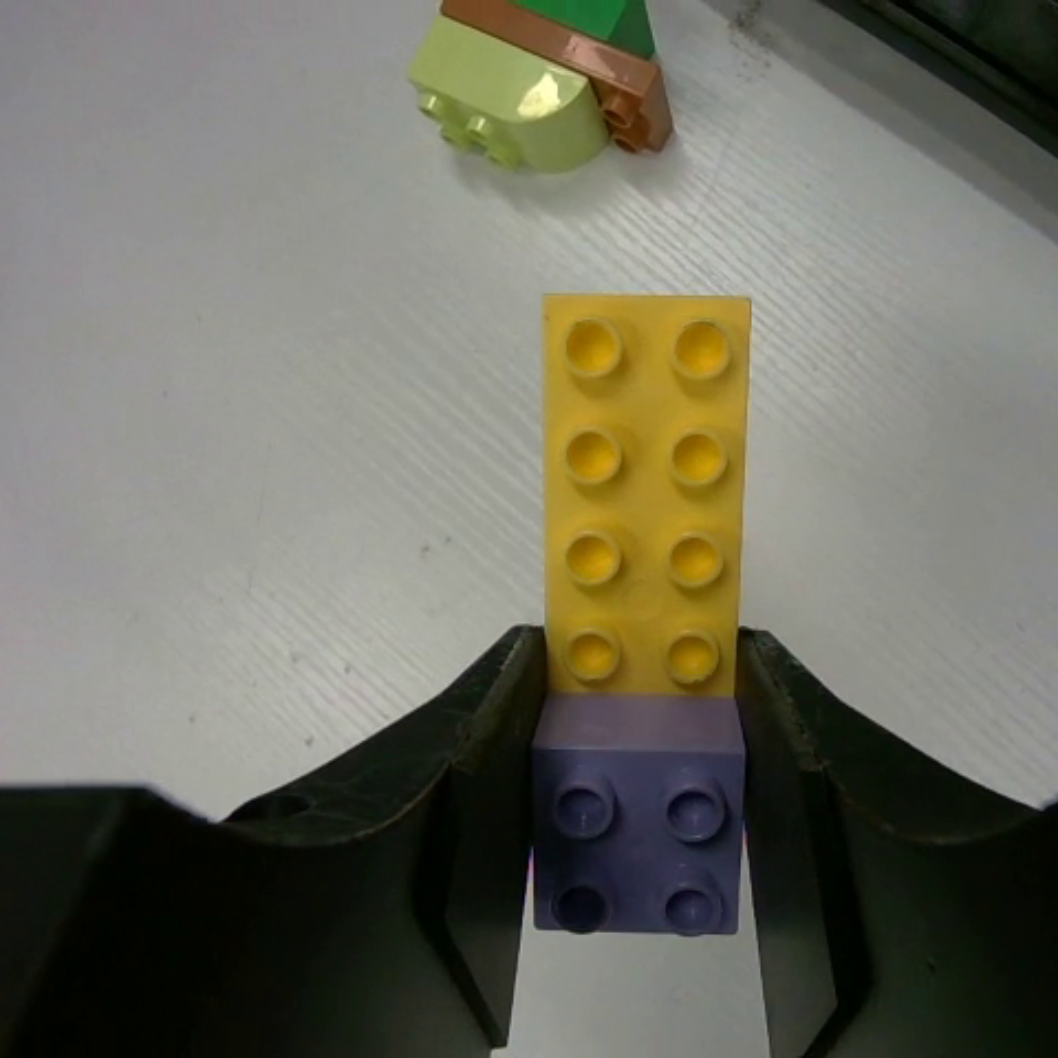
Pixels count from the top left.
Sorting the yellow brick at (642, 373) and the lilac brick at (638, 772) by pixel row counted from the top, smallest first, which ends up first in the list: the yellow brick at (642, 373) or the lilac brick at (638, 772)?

the yellow brick

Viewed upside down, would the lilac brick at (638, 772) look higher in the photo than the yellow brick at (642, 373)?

yes

